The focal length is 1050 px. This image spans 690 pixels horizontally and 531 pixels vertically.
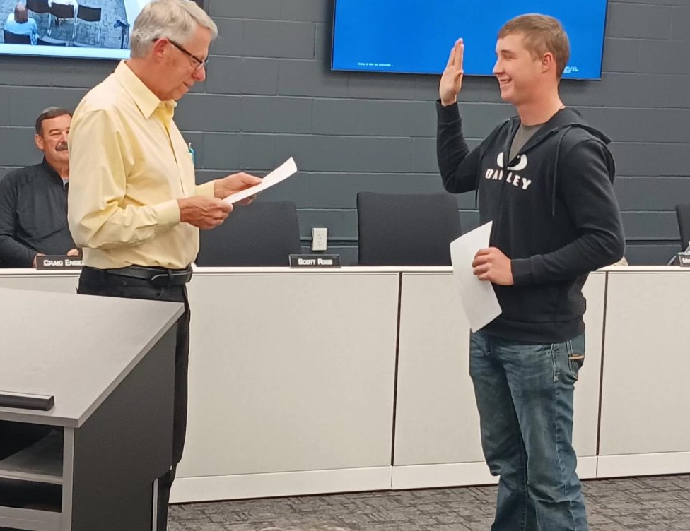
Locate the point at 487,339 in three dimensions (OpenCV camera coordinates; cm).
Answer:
(32, 17, 240)

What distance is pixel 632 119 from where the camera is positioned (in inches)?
214

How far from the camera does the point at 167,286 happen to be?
2519mm

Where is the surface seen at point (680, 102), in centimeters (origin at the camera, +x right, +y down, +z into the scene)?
(176, -85, 551)

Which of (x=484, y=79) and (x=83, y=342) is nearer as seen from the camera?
(x=83, y=342)

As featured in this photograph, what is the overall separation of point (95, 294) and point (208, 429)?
917 mm

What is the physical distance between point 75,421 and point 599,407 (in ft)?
8.93

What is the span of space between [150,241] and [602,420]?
1.89 meters

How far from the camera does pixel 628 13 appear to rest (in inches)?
210

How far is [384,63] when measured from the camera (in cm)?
500

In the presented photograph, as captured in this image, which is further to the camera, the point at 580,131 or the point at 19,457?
the point at 580,131

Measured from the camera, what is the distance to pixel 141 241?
242 cm

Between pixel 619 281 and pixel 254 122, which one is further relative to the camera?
pixel 254 122

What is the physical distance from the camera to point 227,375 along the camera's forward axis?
3302 millimetres

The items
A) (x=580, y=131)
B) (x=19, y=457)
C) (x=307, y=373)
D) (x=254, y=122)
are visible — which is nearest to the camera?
(x=19, y=457)

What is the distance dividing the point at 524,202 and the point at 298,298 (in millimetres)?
1201

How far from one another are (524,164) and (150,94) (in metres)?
0.90

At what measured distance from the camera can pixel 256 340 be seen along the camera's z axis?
10.9 feet

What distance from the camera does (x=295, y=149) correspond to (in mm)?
5012

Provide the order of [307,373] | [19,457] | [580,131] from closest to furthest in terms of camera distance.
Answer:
[19,457] → [580,131] → [307,373]

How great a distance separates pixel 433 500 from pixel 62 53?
2507 millimetres

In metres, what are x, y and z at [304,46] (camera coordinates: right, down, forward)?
(-0.19, -1.03, 4.94)

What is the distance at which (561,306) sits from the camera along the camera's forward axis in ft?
7.63
